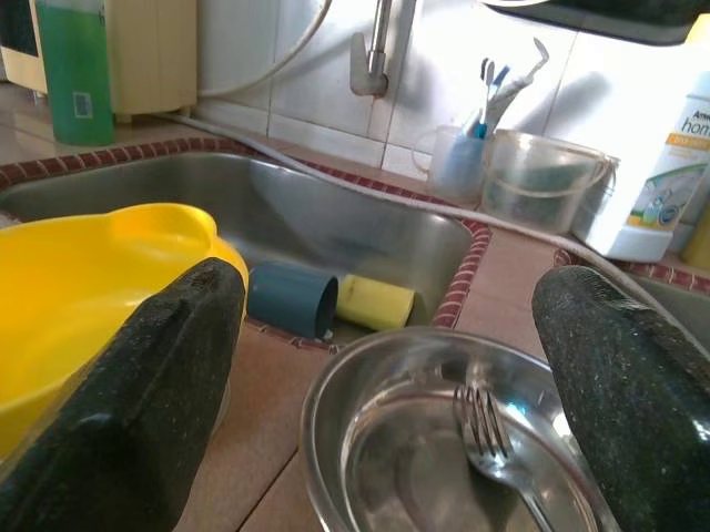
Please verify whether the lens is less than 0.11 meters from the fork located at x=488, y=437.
no
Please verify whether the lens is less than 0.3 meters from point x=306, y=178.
no
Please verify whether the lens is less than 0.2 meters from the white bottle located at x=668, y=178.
no
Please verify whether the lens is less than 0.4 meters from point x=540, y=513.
yes
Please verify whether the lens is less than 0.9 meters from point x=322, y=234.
yes
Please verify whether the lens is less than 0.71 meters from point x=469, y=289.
yes
